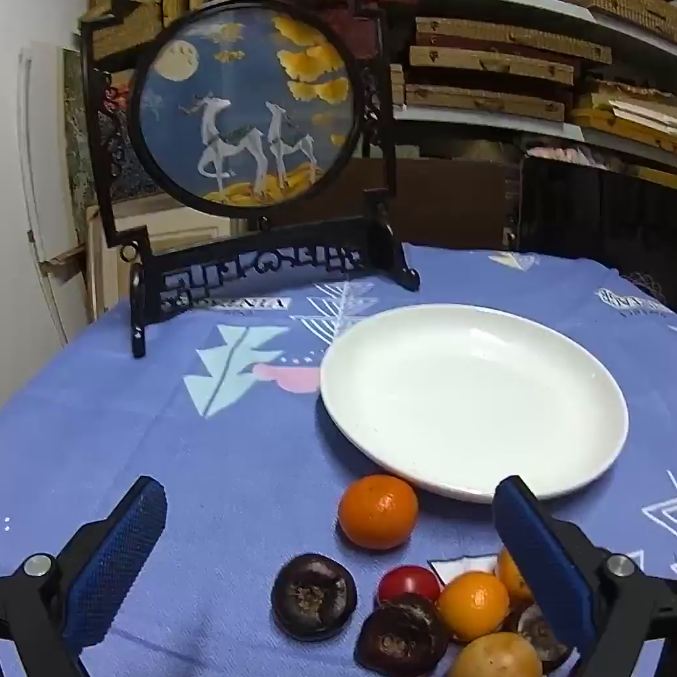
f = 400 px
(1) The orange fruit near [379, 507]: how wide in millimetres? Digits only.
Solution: 43
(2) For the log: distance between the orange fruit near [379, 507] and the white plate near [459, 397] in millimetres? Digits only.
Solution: 155
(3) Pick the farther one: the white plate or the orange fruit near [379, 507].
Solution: white plate
